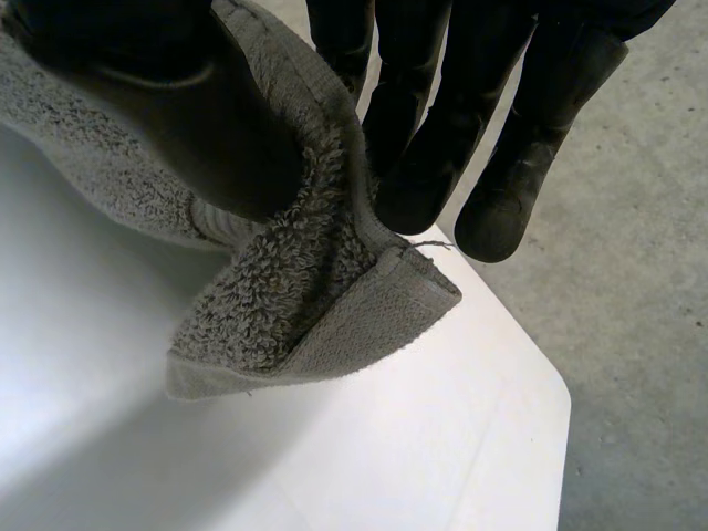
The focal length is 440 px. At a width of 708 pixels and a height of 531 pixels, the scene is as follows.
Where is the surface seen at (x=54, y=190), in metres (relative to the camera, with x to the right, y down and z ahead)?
(-0.221, -0.053, 0.323)

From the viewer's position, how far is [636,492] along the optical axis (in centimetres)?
72.9

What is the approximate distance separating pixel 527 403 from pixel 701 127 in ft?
1.40

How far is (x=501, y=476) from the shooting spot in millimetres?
473

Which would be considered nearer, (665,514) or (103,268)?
(103,268)

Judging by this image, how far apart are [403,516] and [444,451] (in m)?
0.09

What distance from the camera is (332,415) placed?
14.54 inches

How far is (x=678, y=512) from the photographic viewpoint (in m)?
0.70

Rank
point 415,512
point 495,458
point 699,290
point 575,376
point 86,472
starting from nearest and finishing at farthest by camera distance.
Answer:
point 86,472, point 415,512, point 495,458, point 699,290, point 575,376

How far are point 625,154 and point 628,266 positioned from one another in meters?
0.16

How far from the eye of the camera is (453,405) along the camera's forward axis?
485 millimetres

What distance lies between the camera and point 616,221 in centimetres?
63.2

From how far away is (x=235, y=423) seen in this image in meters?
0.31

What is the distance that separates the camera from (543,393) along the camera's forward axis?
65.3cm

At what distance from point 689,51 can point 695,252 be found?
0.861ft

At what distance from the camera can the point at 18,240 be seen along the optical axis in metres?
0.29

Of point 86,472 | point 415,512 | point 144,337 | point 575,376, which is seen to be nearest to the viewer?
point 86,472

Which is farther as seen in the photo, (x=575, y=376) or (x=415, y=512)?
(x=575, y=376)

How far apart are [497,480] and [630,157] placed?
1.531ft

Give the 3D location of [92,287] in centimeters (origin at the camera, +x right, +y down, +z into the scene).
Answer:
(-17.9, 1.7, 30.0)

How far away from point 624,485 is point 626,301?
33.5 cm

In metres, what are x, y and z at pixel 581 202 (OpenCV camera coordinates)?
(0.346, -0.088, 0.648)

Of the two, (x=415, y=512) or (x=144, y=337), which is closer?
(x=144, y=337)
